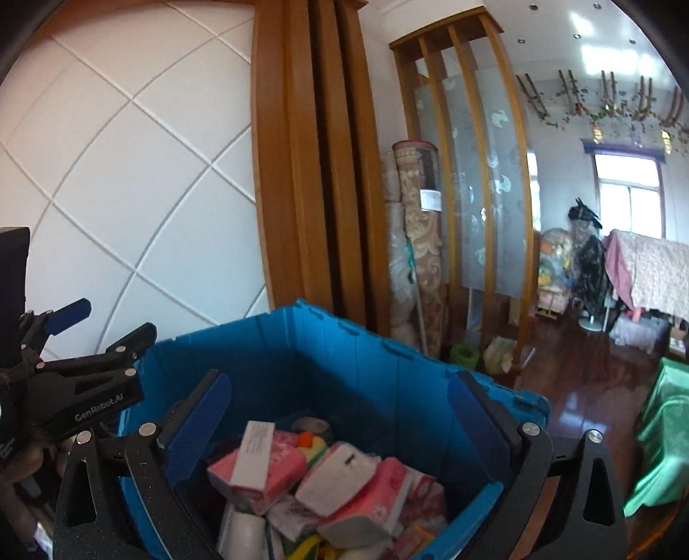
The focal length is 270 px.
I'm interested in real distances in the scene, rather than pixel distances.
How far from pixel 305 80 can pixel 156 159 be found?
560 mm

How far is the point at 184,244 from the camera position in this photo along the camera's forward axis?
0.736m

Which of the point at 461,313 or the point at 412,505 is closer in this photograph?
the point at 412,505

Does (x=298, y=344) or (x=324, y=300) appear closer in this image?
(x=298, y=344)

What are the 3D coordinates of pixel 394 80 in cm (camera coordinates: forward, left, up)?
(112.9, -31.9, 121.5)

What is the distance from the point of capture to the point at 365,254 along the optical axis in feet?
3.341

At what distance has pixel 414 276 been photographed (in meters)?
1.127

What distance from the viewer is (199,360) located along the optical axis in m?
0.514

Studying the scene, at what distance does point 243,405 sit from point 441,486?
477 mm

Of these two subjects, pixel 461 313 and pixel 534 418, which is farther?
pixel 461 313

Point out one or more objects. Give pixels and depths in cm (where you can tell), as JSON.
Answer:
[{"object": "green cloth", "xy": [663, 431]}, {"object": "crate", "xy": [345, 358], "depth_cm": 48.3}]

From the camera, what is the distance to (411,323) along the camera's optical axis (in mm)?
1182

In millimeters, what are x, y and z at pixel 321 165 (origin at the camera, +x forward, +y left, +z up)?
(849, 61, 446)

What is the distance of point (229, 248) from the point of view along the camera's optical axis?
829 mm

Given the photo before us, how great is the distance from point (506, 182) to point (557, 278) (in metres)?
2.497

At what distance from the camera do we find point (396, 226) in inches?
42.87

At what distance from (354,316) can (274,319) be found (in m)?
0.460

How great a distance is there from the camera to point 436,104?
1.068 meters
